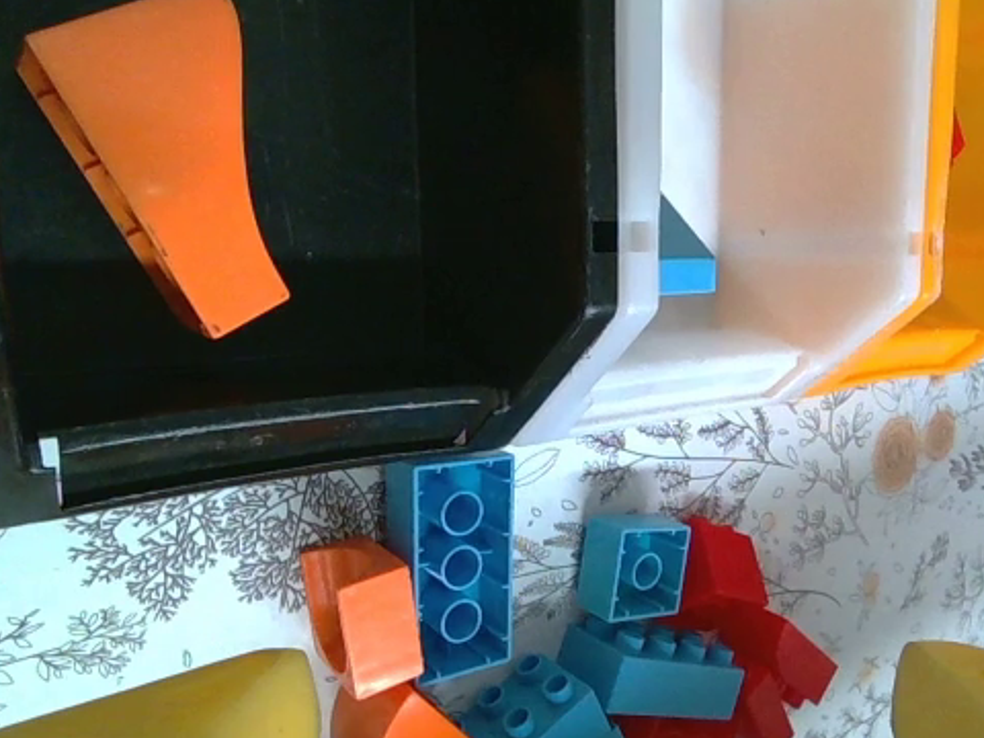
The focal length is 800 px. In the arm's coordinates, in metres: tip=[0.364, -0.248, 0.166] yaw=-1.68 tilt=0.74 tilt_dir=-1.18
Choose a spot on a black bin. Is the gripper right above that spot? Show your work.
Black bin: pixel (421, 162)
Going straight down, the gripper lands at: (291, 495)
Offset right in the picture ≈ 0.048 m
Offset up in the picture ≈ 0.083 m
Picture right, in the arm's axes = (cos(yaw), sin(yaw)) = (cos(-1.68), sin(-1.68)) = (-0.109, -0.994)
Picture up, in the arm's axes = (-sin(yaw), cos(yaw)) = (0.994, -0.109)
Move = offset right * picture right + offset up * picture up = 0.048 * (-0.109, -0.994) + 0.083 * (0.994, -0.109) = (0.077, -0.057) m
Goal = tip + move = (0.364, -0.248) + (0.077, -0.057) = (0.441, -0.305) m
Length of the move = sqrt(0.077^2 + (-0.057)^2) = 0.096 m
Lined up (within 0.02 m)? 0.096 >= 0.02, so no
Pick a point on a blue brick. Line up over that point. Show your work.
Blue brick: pixel (691, 265)
Going straight down, the gripper lands at: (291, 495)
Offset right in the picture ≈ 0.108 m
Offset up in the picture ≈ 0.053 m
Picture right, in the arm's axes = (cos(yaw), sin(yaw)) = (cos(-1.68), sin(-1.68)) = (-0.109, -0.994)
Picture up, in the arm's axes = (-sin(yaw), cos(yaw)) = (0.994, -0.109)
Move = offset right * picture right + offset up * picture up = 0.108 * (-0.109, -0.994) + 0.053 * (0.994, -0.109) = (0.041, -0.113) m
Goal = tip + move = (0.364, -0.248) + (0.041, -0.113) = (0.405, -0.361) m
Length of the move = sqrt(0.041^2 + (-0.113)^2) = 0.120 m
Lined up before moving (within 0.02 m)? 0.120 >= 0.02, so no
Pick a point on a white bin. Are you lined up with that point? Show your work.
White bin: pixel (810, 142)
Going straight down, the gripper lands at: (291, 495)
Offset right in the picture ≈ 0.169 m
Offset up in the picture ≈ 0.094 m
Picture right, in the arm's axes = (cos(yaw), sin(yaw)) = (cos(-1.68), sin(-1.68)) = (-0.109, -0.994)
Picture up, in the arm's axes = (-sin(yaw), cos(yaw)) = (0.994, -0.109)
Move = offset right * picture right + offset up * picture up = 0.169 * (-0.109, -0.994) + 0.094 * (0.994, -0.109) = (0.075, -0.178) m
Goal = tip + move = (0.364, -0.248) + (0.075, -0.178) = (0.439, -0.426) m
Length of the move = sqrt(0.075^2 + (-0.178)^2) = 0.193 m
Lined up (within 0.02 m)? 0.193 >= 0.02, so no
